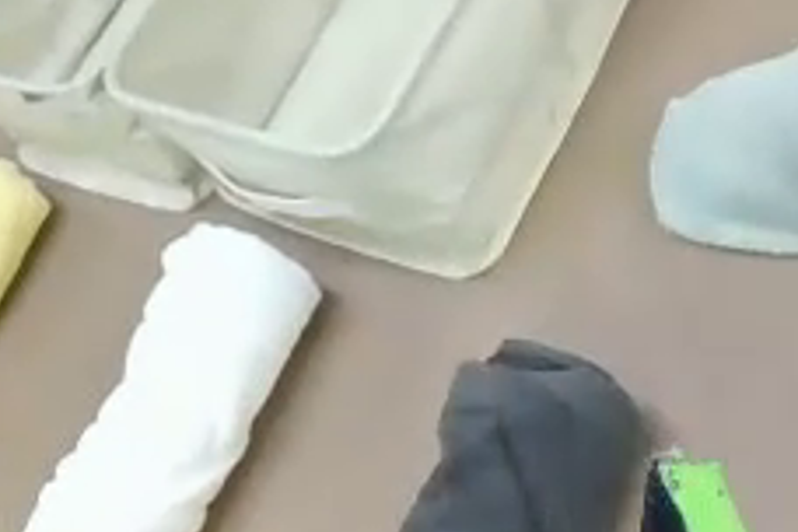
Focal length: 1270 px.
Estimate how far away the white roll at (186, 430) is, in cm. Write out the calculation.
Physical size ≈ 7.6 cm
Edge pixels: (112, 394), (238, 455)
Size in the image = √((238 − 112)² + (455 − 394)²) = 140 px
Distance from the camera = focal length × physical size / size in the image = 1270 × 7.6 / 140 = 68.9 cm
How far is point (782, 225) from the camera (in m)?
0.573
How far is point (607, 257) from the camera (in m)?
0.645
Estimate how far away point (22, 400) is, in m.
0.824
